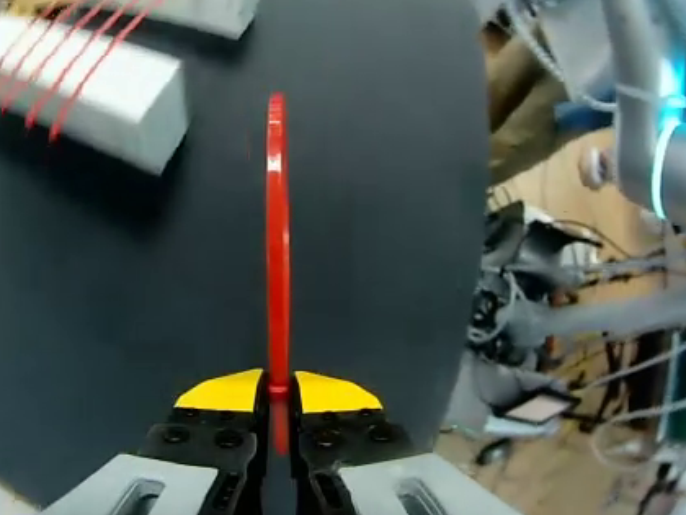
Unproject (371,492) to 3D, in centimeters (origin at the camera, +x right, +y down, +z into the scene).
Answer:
(0.7, 4.3, 5.3)

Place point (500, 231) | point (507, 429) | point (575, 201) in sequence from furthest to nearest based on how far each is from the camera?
point (575, 201), point (500, 231), point (507, 429)

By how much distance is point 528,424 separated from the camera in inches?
36.33

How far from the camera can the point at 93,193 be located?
11.21 inches

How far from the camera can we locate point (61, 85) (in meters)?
0.191

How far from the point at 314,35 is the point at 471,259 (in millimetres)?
377

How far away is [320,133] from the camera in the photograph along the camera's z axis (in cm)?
38.7

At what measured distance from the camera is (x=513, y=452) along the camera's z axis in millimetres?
1316

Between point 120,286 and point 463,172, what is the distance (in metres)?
0.443

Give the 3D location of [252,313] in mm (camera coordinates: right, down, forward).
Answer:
(-86, 55, 323)

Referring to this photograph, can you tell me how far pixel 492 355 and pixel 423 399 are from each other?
0.880 m

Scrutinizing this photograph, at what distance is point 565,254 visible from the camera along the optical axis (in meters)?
1.139

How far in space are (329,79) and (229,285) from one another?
0.953 feet

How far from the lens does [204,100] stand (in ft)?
1.138

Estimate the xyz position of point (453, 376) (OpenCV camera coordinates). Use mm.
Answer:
(137, 145, 390)

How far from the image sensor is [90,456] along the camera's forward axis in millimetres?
235

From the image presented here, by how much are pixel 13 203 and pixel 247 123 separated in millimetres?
291

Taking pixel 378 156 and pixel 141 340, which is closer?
pixel 141 340

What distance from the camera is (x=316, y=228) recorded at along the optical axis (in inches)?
14.25

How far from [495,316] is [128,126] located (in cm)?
124.0

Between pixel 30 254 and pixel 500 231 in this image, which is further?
pixel 500 231

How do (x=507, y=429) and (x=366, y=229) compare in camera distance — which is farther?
(x=507, y=429)

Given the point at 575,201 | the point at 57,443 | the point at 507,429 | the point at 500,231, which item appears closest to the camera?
the point at 57,443
